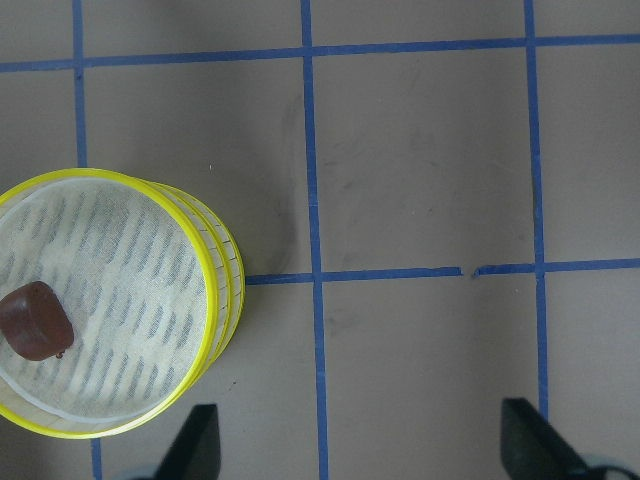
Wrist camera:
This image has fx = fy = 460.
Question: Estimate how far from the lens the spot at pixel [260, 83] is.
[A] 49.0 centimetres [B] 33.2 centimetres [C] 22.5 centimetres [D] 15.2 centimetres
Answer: A

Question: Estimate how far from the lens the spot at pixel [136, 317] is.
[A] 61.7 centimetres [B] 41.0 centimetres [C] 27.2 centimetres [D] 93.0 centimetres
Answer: B

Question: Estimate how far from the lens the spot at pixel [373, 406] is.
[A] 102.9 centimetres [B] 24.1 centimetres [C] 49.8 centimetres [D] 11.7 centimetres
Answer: C

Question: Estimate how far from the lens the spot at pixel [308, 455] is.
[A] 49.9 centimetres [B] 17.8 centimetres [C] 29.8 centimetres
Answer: A

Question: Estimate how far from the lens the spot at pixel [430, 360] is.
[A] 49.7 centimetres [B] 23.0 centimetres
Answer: A

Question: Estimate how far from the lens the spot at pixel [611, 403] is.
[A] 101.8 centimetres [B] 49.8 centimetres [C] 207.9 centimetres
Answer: B

